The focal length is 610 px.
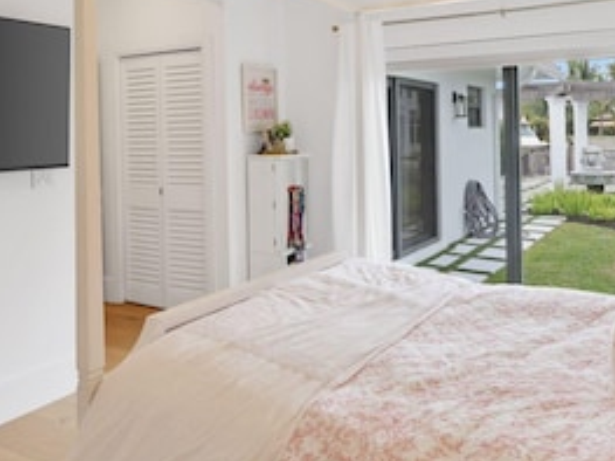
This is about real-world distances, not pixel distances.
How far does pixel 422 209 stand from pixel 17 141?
3.01 metres

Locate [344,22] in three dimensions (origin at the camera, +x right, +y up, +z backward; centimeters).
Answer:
(27, 146, -406)

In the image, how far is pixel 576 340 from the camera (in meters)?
1.83

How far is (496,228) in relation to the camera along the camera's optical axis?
428 centimetres

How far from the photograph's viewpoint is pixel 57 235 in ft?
10.5

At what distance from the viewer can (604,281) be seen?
356 centimetres

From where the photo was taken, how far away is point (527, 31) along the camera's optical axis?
3366mm

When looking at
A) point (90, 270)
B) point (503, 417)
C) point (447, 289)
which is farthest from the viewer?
point (447, 289)

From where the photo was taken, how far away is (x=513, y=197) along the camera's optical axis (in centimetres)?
372

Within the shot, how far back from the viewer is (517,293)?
225 centimetres

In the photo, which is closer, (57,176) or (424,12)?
(57,176)

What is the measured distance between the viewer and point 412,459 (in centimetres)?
131

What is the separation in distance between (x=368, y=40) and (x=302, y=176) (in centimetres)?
118

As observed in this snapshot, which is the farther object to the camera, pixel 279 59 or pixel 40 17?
pixel 279 59

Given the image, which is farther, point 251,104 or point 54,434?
point 251,104

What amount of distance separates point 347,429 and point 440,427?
20cm

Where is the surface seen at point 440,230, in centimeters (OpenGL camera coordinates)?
(110, 3, -496)

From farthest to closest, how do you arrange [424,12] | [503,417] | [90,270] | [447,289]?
1. [424,12]
2. [447,289]
3. [90,270]
4. [503,417]

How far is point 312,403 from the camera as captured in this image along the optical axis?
1.53 m

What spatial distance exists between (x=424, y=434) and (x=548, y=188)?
270 cm

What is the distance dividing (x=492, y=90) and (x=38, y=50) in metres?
2.94

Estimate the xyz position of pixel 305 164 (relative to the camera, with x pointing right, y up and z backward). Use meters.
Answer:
(0.00, 0.51, -4.48)

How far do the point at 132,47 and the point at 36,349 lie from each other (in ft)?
7.80
